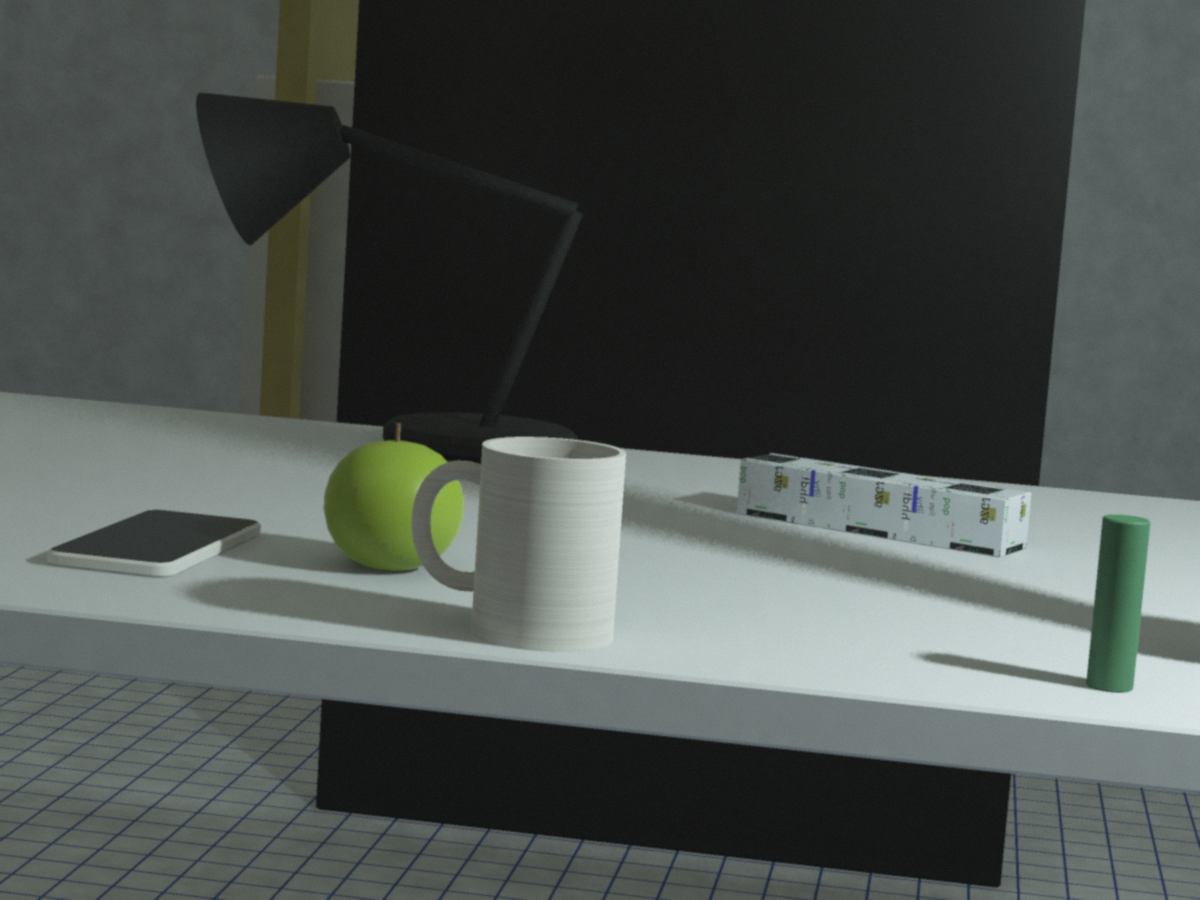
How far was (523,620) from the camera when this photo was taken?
46.20 inches

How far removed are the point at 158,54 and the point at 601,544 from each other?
3.34 meters

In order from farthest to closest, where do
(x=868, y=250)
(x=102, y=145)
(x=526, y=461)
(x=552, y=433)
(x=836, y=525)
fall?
(x=102, y=145) → (x=868, y=250) → (x=552, y=433) → (x=836, y=525) → (x=526, y=461)

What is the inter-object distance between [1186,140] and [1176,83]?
10.5cm

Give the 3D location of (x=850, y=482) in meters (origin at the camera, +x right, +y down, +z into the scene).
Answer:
(0.162, 0.021, 1.562)

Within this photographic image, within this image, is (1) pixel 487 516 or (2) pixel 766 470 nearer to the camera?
(1) pixel 487 516

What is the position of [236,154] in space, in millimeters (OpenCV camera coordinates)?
(-261, -212, 1741)

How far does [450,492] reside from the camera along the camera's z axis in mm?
1325

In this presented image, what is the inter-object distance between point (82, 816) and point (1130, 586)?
6.330ft

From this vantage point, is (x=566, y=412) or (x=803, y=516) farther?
(x=566, y=412)

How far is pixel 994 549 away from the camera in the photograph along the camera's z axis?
4.970 ft

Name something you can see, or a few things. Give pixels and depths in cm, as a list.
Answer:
- mug [536, 541]: 116.7 cm
- phone [154, 543]: 133.1 cm

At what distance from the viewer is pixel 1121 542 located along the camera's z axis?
3.807 feet

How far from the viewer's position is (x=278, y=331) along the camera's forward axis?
344.6 cm

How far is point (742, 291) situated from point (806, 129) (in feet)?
0.65

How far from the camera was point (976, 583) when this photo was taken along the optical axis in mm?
1425

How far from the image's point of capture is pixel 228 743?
3.20 meters

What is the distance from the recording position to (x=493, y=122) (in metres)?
2.79
